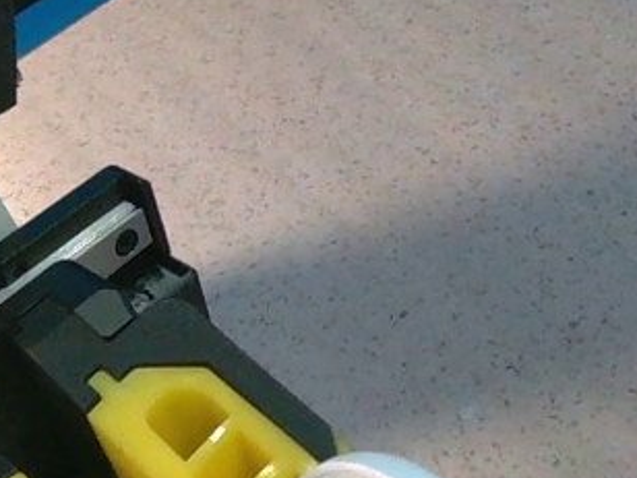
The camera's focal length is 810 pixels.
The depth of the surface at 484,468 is 14.8 in.
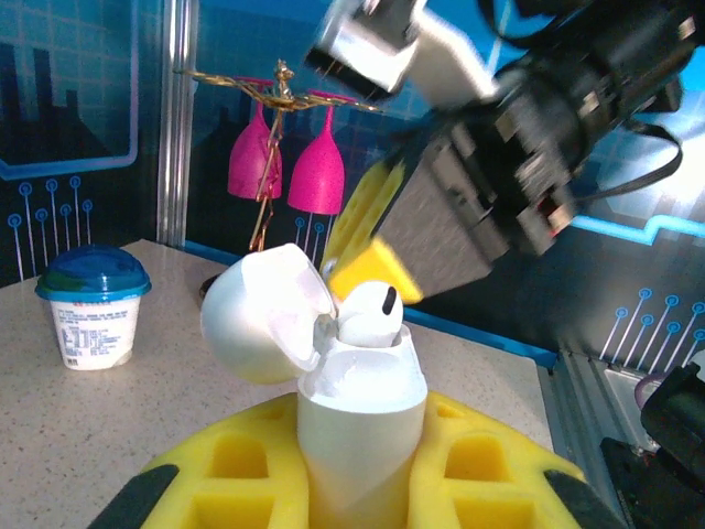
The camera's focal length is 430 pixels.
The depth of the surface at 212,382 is 18.3 in.
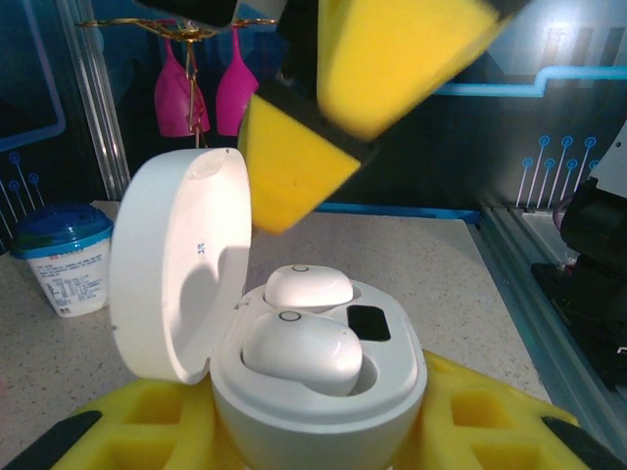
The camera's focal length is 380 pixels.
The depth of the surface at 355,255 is 21.9 in.
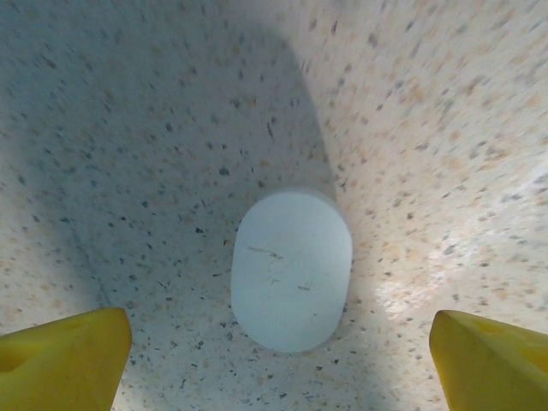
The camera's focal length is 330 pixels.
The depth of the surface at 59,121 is 5.6 in.
